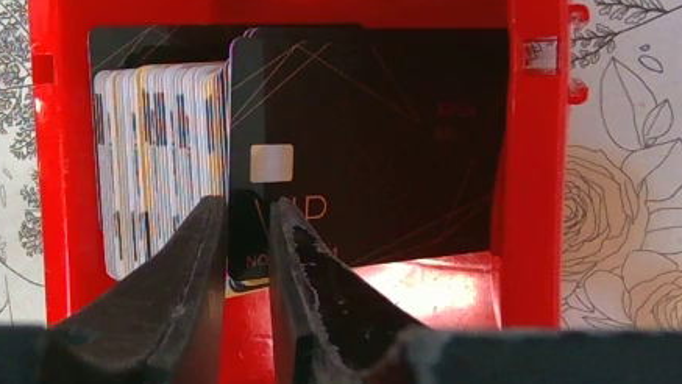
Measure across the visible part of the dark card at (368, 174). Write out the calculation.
True span ≈ 5.3 cm
Opposite edges: (368, 32), (368, 263)
Span in pixels = 263 - 32 = 231 px
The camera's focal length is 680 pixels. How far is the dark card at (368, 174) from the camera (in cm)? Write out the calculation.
Distance from the camera = focal length · true span / span in pixels = 680 · 5.3 / 231 = 15.6 cm
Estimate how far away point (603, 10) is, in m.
0.183
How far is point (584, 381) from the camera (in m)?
0.032
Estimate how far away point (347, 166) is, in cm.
15.3
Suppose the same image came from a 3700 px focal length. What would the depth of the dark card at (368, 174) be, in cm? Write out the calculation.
Distance from the camera = focal length · true span / span in pixels = 3700 · 5.3 / 231 = 84.9 cm
